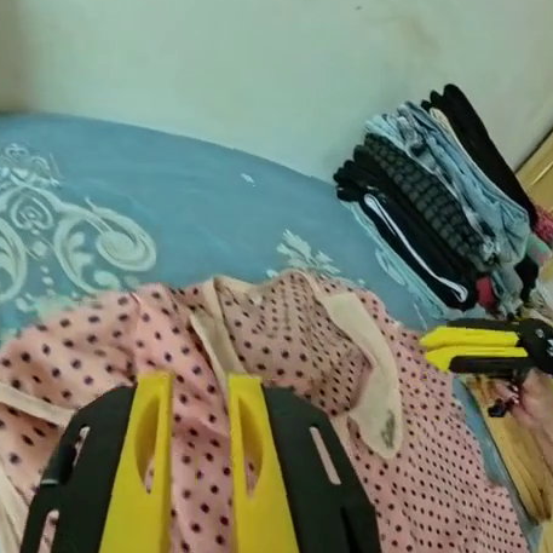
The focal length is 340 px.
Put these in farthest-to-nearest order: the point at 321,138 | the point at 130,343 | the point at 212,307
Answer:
the point at 321,138
the point at 212,307
the point at 130,343

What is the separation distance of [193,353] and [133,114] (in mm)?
572

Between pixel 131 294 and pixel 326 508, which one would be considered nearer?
pixel 326 508

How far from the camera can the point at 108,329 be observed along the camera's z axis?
0.816ft

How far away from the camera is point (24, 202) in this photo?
0.34 metres

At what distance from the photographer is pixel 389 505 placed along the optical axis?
315mm

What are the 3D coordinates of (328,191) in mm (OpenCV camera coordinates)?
(149, -240, 982)

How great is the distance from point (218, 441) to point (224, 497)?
47mm

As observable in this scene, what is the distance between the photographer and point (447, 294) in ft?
2.66

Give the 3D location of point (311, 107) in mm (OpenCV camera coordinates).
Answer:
(101, -426, 840)

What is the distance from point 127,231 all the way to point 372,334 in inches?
13.91

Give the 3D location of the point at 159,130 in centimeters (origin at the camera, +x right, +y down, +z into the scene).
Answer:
(-22.4, -31.9, 67.8)

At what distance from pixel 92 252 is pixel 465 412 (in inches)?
25.04

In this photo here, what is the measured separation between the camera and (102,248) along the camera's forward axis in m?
0.35

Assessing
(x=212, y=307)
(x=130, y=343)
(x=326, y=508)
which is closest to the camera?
(x=326, y=508)

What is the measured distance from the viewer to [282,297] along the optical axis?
45.2 centimetres

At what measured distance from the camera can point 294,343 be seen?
1.267 ft

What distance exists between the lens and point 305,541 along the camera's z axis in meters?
0.06

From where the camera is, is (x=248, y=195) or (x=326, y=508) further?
(x=248, y=195)

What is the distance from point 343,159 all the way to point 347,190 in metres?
0.11

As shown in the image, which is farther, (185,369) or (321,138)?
(321,138)

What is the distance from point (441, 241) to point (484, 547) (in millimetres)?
645

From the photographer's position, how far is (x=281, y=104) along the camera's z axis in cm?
79.4
